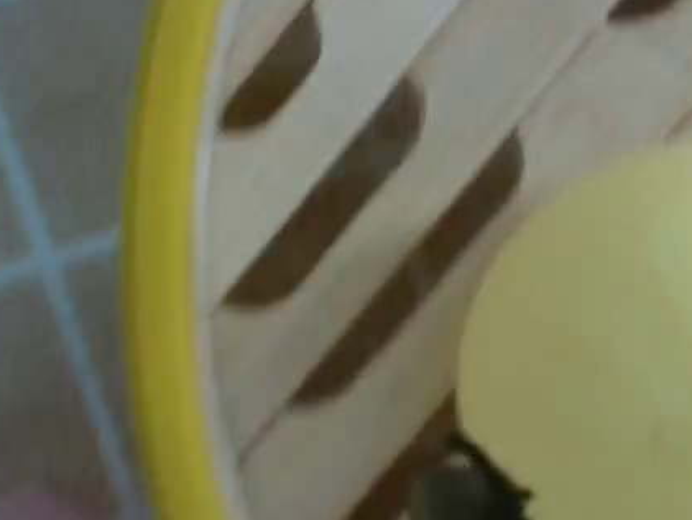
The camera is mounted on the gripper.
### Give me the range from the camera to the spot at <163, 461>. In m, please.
roughly 0.135 meters

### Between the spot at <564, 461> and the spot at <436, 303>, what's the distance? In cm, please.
roughly 3.1 centimeters

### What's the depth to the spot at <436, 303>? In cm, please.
roughly 17.4 centimeters

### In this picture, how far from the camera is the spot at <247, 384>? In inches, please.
roughly 6.7 inches

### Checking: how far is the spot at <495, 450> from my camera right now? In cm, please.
roughly 15.5 centimeters

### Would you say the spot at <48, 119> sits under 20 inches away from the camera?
yes

